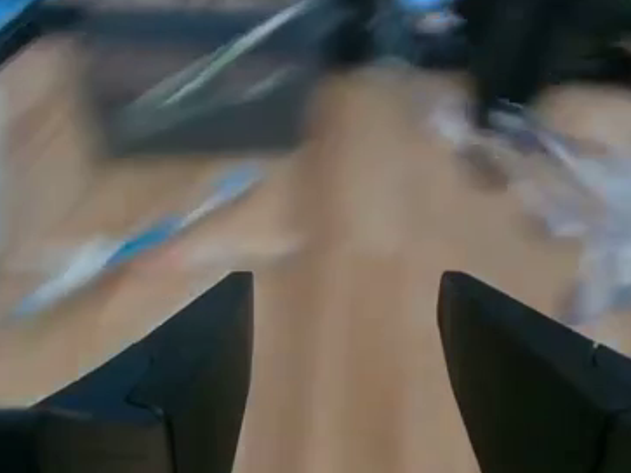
What is the projected distance from the fingertips to the blue-and-white toothbrush along the approach direction? Don't use digits. Answer: twenty-three centimetres
Which way is the blue-and-white toothbrush from the fingertips, left or right, and how far? Don't use digits. Answer: left: fourteen centimetres
